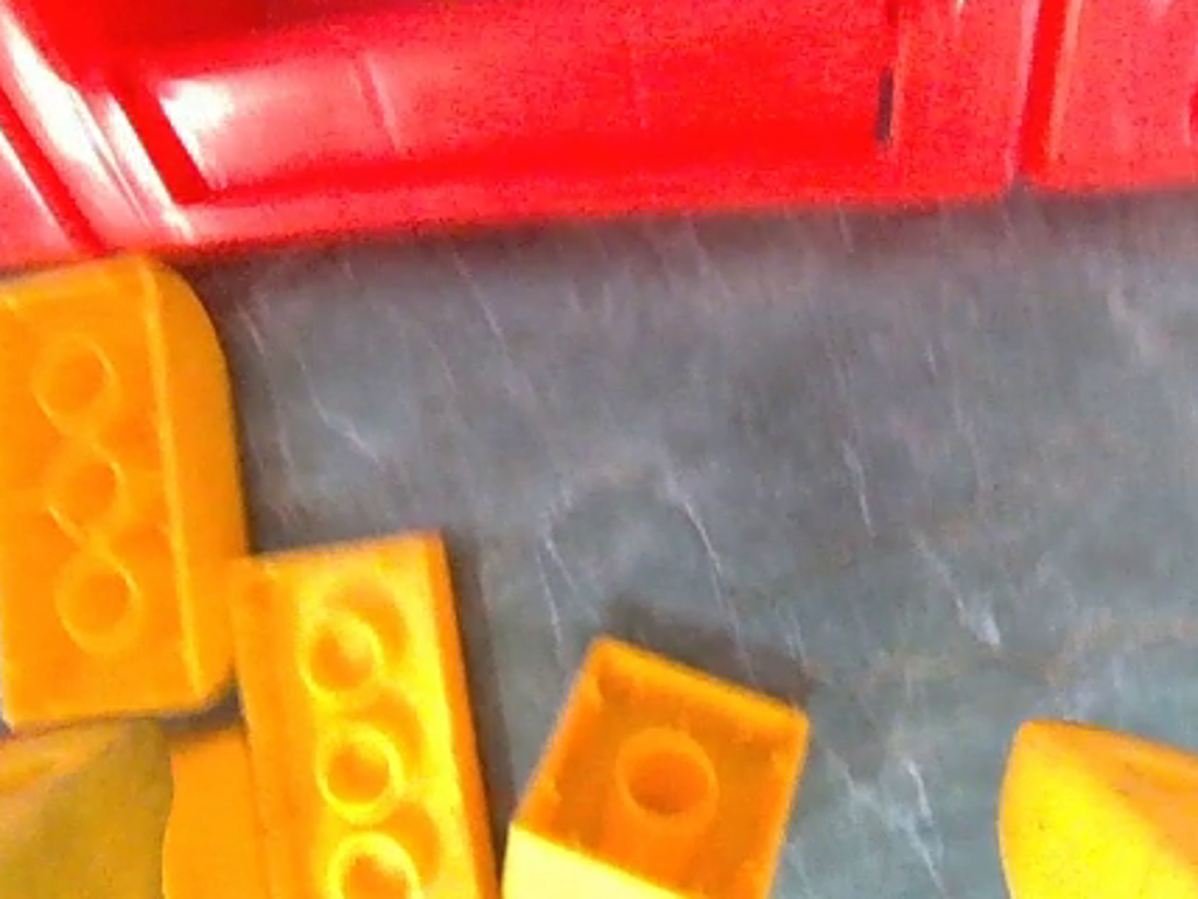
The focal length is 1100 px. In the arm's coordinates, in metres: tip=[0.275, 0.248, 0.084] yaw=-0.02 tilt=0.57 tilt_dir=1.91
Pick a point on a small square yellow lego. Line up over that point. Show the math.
Small square yellow lego: at (659, 821)
Spot straight below the gripper: (693, 637)
Error right in the picture: about -0.002 m
Error up in the picture: about -0.019 m
Picture right, in the arm's axes = (cos(yaw), sin(yaw)) = (cos(-0.02), sin(-0.02)) = (1.000, -0.020)
Picture up, in the arm's axes = (-sin(yaw), cos(yaw)) = (0.020, 1.000)
Move = error right * picture right + error up * picture up = -0.002 * (1.000, -0.020) + (-0.019) * (0.020, 1.000) = (-0.002, -0.019) m
Goal = tip + move = (0.275, 0.248) + (-0.002, -0.019) = (0.273, 0.229) m
Distance to move = sqrt((-0.002)^2 + (-0.019)^2) = 0.019 m
Lined up before the move (within 0.02 m)? 0.019 < 0.02, so yes
